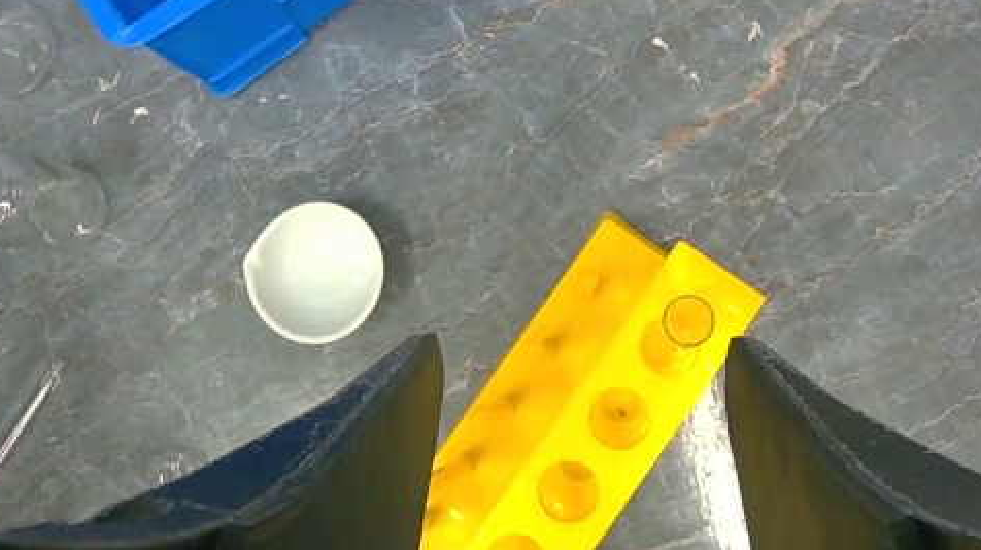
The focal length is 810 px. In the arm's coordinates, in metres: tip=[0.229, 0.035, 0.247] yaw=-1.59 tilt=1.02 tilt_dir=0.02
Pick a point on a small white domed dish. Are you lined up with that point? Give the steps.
Small white domed dish: at (314, 268)
Going straight down, the gripper lands at: (610, 359)
Offset right in the picture ≈ -0.143 m
Offset up in the picture ≈ 0.044 m
Picture right, in the arm's axes = (cos(yaw), sin(yaw)) = (cos(-1.59), sin(-1.59)) = (-0.019, -1.000)
Picture up, in the arm's axes = (-sin(yaw), cos(yaw)) = (1.000, -0.019)
Move = offset right × picture right + offset up × picture up = -0.143 × (-0.019, -1.000) + 0.044 × (1.000, -0.019) = (0.047, 0.142) m
Goal = tip + move = (0.229, 0.035) + (0.047, 0.142) = (0.276, 0.177) m
Distance to move = √(0.047² + 0.142²) = 0.150 m
Lined up (within 0.02 m)? 0.150 ≥ 0.02, so no
